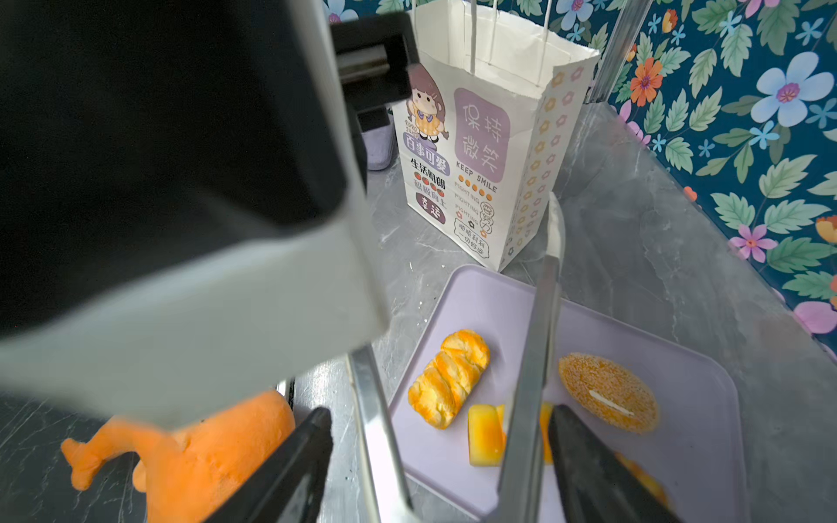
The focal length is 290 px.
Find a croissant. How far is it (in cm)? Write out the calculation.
Pixel: (440, 391)
Opposite edges: (430, 362), (470, 391)
Apparent span = √((470 − 430)² + (391 − 362)²) = 49 px
Actual span ≈ 5.5 cm
Distance from the camera = focal length × actual span ÷ apparent span = 290 × 5.5 ÷ 49 = 32.6 cm
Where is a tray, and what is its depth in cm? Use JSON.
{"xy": [690, 453], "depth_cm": 33.1}
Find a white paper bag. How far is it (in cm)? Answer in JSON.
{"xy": [484, 127], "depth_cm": 30.5}
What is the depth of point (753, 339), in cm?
40.4
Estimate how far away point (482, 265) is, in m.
0.474
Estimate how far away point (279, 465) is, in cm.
6.6
